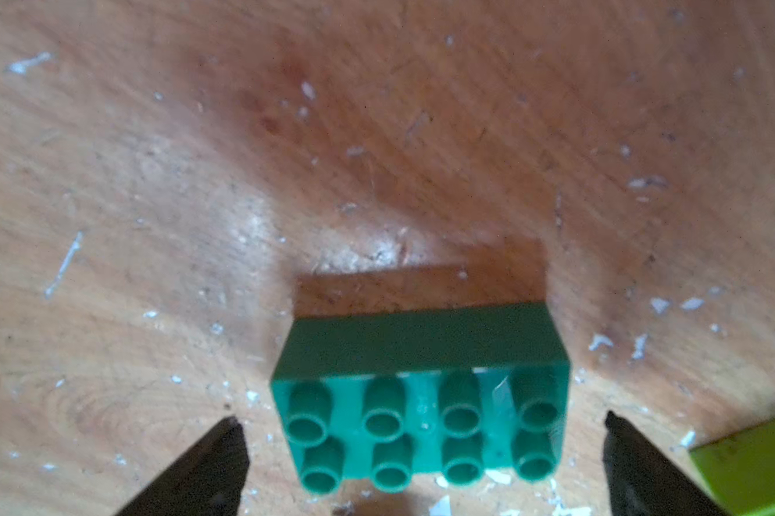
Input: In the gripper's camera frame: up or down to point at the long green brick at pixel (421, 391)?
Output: up
